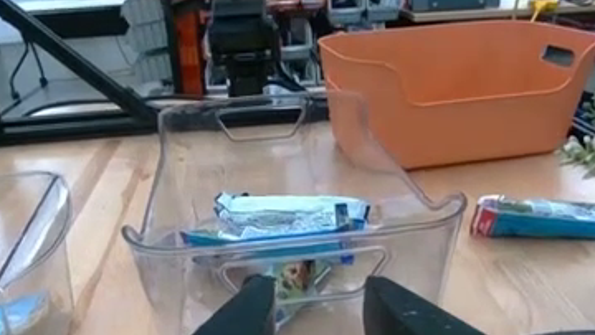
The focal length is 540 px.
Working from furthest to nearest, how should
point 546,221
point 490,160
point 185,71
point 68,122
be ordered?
1. point 185,71
2. point 68,122
3. point 490,160
4. point 546,221

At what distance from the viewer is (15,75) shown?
4415 mm

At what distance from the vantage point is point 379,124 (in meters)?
0.52

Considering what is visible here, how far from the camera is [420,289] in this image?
25.8cm

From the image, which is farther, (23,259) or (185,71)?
(185,71)

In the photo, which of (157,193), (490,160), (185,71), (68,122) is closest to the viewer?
(157,193)

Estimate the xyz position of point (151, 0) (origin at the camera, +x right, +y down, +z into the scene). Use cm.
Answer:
(-67.4, -76.3, 249.2)

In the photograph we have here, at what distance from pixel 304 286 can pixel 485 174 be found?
0.35 metres

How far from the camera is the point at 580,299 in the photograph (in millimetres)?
362

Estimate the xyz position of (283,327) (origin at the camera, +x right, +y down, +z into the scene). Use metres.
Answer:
(-0.007, 0.079, 0.262)

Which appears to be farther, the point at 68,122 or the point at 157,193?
the point at 68,122

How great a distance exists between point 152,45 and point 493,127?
7.521 feet

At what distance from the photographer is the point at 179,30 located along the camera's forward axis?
2444 mm

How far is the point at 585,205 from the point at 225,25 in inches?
17.91

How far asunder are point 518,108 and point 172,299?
416mm

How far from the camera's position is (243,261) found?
231mm

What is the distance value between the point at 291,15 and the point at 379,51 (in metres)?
1.55

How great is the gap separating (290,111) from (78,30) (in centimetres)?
325.2

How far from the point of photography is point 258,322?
0.08 m

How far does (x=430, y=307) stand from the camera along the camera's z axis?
90 mm

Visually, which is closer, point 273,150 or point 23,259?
point 23,259

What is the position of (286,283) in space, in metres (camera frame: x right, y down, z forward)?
(-0.005, 0.054, 0.247)

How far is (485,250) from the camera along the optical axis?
42.3 centimetres
